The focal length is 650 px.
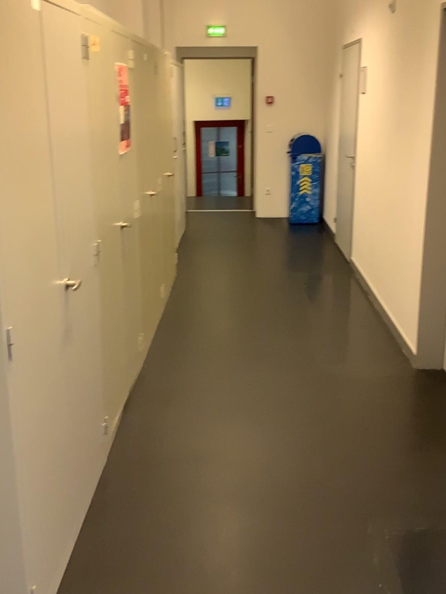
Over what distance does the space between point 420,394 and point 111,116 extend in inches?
85.1

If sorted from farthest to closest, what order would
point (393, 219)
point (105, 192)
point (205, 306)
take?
point (205, 306), point (393, 219), point (105, 192)

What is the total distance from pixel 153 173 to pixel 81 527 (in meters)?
2.57

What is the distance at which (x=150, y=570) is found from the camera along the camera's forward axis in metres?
2.27

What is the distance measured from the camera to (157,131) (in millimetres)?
4532

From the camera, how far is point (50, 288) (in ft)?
6.79

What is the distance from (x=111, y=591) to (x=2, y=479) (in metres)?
0.65

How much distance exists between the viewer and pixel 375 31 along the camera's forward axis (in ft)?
15.3

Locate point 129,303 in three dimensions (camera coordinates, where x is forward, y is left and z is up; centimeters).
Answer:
(354, 51, -4)

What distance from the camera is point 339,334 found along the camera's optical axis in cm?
434

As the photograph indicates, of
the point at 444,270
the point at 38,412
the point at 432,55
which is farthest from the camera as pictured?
the point at 444,270

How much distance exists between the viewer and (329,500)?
103 inches

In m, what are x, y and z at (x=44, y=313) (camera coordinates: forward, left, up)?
(2.01, 0.55, -0.05)

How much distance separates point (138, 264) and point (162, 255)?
1.16 meters

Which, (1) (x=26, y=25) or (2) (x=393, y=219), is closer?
(1) (x=26, y=25)

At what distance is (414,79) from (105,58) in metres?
1.86

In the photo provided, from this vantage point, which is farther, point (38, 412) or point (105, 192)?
point (105, 192)

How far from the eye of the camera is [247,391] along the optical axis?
140 inches

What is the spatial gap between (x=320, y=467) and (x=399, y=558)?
599mm

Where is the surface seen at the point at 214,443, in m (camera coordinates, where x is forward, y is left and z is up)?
(3.05, 0.04, -0.68)

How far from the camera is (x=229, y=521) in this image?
251 cm

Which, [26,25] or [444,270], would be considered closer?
[26,25]

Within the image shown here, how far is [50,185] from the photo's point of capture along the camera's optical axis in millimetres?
2038
